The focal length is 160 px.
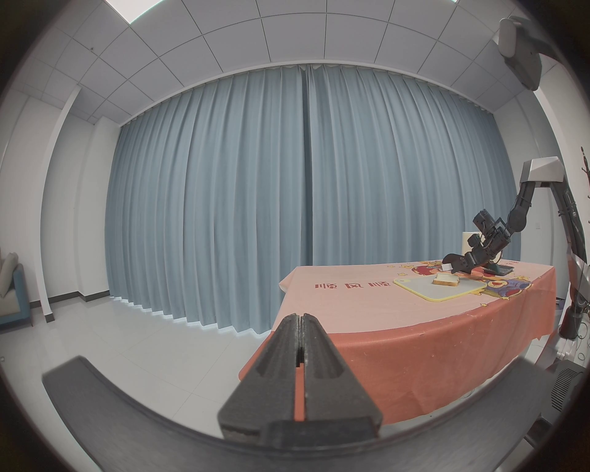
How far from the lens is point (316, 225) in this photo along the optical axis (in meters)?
1.217

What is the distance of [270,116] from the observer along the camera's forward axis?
130.9 centimetres

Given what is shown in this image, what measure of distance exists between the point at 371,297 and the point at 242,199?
1.251 metres

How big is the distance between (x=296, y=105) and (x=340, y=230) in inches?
49.41

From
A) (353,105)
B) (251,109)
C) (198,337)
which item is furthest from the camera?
(251,109)

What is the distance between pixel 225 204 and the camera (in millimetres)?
1327

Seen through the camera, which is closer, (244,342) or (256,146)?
(244,342)

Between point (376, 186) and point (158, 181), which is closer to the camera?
point (376, 186)

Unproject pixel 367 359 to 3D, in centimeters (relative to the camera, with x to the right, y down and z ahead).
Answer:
(10.6, 17.8, 18.2)

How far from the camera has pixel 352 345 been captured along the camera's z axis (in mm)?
189

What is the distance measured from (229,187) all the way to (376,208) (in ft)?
4.174

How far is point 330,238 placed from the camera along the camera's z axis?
4.065 feet

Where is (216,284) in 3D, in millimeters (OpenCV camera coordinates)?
(-681, 427, 1281)

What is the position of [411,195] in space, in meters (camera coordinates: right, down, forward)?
(1.015, -0.346, 1.176)

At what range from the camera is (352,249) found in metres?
1.243

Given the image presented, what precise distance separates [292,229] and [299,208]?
176 mm

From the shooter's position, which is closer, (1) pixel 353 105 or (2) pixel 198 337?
(2) pixel 198 337

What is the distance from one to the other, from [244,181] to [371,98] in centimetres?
154.6

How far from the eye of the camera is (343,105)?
1244 millimetres

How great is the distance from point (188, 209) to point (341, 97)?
1852mm

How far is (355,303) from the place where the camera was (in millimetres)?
328

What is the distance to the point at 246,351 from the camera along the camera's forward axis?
100.5 cm

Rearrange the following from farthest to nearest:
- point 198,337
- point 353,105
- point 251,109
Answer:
point 251,109, point 353,105, point 198,337
